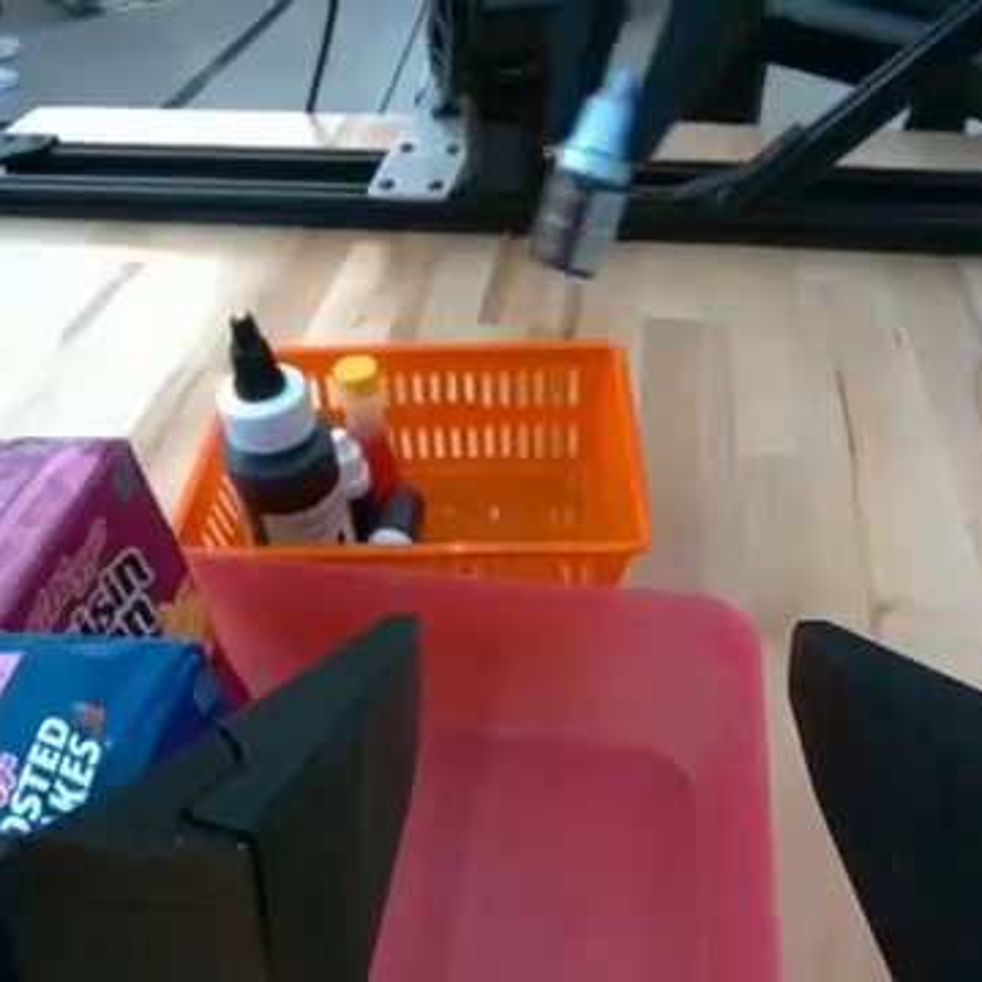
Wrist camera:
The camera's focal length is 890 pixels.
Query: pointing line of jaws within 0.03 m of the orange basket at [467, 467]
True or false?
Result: false
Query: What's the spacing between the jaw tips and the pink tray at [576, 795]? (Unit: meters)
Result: approximately 0.179 m
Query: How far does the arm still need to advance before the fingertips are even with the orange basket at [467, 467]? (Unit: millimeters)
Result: approximately 260 mm
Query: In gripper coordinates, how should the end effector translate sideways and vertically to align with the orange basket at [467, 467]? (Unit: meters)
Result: left 0.037 m / down 0.060 m
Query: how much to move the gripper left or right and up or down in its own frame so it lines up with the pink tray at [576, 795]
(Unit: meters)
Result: right 0.004 m / down 0.124 m
